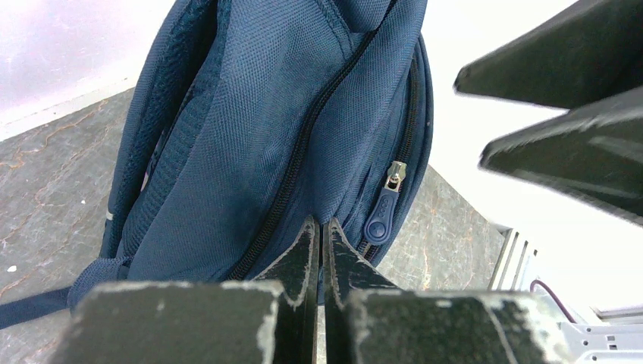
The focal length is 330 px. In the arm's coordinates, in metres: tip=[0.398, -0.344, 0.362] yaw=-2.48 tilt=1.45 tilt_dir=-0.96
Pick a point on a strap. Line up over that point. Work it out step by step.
Strap: pixel (32, 307)
Where the gripper would land: (322, 224)
Offset right in the picture: about -0.201 m
Offset up in the picture: about 0.010 m (measured parallel to the ground, though from here the point appears below the landing spot)
Picture right, in the arm's axes = (cos(yaw), sin(yaw)) = (cos(-2.48), sin(-2.48)) = (-0.789, -0.614)
Picture up, in the arm's axes = (-sin(yaw), cos(yaw)) = (0.614, -0.789)
Move = offset right * picture right + offset up * picture up = -0.201 * (-0.789, -0.614) + 0.010 * (0.614, -0.789) = (0.165, 0.116) m
New position = tip + move = (0.398, -0.344) + (0.165, 0.116) = (0.563, -0.228) m
Length of the move = sqrt(0.165^2 + 0.116^2) = 0.202 m
Lined up before the move (within 0.02 m)? 0.202 >= 0.02, so no
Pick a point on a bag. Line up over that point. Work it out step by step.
Bag: pixel (277, 133)
Where the gripper would land: (322, 224)
Offset right in the picture: about -0.030 m
Offset up in the picture: about 0.023 m
Picture right, in the arm's axes = (cos(yaw), sin(yaw)) = (cos(-2.48), sin(-2.48)) = (-0.789, -0.614)
Picture up, in the arm's axes = (-sin(yaw), cos(yaw)) = (0.614, -0.789)
Move = offset right * picture right + offset up * picture up = -0.030 * (-0.789, -0.614) + 0.023 * (0.614, -0.789) = (0.038, 0.000) m
New position = tip + move = (0.398, -0.344) + (0.038, 0.000) = (0.436, -0.344) m
Length of the move = sqrt(0.038^2 + 0.000^2) = 0.038 m
Lined up before the move (within 0.02 m)? 0.038 >= 0.02, so no
